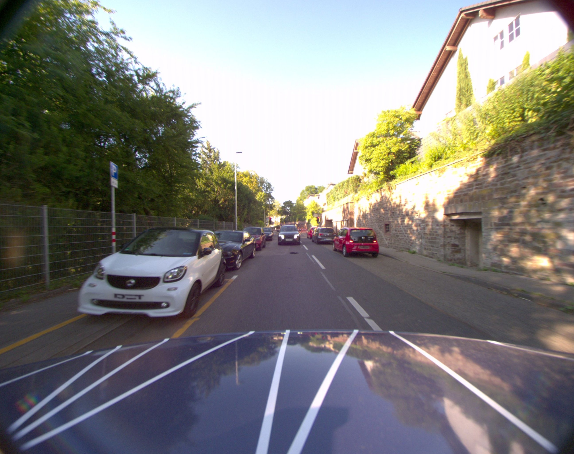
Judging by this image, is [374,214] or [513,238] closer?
[513,238]

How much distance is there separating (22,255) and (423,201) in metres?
13.0

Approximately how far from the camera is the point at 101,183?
6.98 meters

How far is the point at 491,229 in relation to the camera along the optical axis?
627 cm

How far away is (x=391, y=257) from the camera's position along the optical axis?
1009 centimetres

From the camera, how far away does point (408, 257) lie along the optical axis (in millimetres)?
9834

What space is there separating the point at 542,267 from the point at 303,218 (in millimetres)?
65248

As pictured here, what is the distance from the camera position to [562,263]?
4682 millimetres

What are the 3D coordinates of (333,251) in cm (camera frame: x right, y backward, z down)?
(287, -1283, 143)

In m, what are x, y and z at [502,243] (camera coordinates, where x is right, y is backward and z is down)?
(6.35, -5.97, 0.41)

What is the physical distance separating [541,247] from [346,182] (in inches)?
810

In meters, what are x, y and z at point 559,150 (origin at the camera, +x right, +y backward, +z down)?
(6.32, -4.69, -1.82)

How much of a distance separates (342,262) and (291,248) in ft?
20.3

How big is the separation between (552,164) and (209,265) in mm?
8369

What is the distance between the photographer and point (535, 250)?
5.19 metres

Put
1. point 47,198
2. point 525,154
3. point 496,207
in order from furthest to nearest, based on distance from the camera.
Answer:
point 496,207 → point 525,154 → point 47,198

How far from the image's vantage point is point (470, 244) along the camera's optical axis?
8.13 m

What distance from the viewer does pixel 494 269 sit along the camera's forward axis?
6.23m

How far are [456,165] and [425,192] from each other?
1823 mm

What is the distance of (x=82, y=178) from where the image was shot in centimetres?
526

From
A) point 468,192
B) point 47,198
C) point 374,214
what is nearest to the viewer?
point 47,198

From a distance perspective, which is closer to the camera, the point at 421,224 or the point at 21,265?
the point at 21,265

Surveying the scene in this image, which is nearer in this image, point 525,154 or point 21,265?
point 21,265
